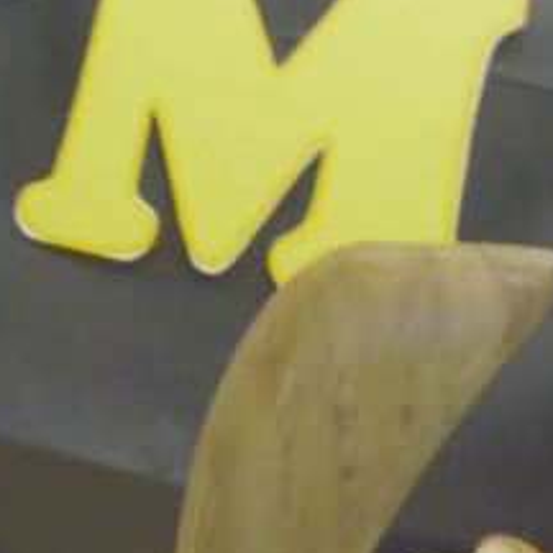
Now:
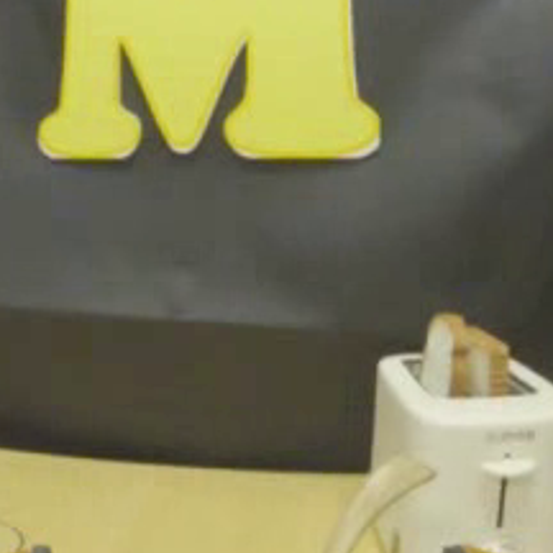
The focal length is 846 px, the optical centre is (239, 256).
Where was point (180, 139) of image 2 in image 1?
[207, 255]
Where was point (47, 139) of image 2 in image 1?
[28, 211]
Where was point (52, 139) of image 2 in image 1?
[35, 213]
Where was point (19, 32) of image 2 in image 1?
[17, 58]
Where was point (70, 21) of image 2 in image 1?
[91, 63]
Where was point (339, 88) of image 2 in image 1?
[432, 236]
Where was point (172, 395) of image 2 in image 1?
out of view
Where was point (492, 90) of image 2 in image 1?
out of view
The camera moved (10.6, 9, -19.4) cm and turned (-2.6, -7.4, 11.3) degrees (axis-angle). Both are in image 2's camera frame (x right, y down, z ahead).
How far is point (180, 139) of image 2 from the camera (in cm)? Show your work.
Same point in image 1: (207, 255)
Lens distortion: too large to triangulate
Depth by eye ≈ 81.4 cm
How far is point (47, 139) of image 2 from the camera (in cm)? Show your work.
Same point in image 1: (28, 211)
Lens distortion: too large to triangulate
Depth by eye ≈ 85.8 cm
